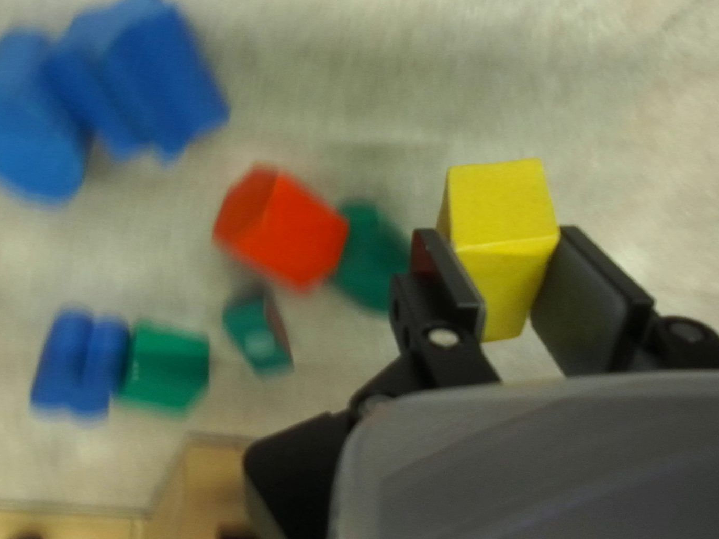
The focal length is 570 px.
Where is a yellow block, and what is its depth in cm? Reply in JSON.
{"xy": [500, 221], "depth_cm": 14.8}
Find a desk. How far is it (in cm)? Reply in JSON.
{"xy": [635, 99], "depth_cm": 21.5}
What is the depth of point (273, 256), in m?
0.212
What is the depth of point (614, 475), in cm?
6.9
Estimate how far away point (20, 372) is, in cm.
31.7
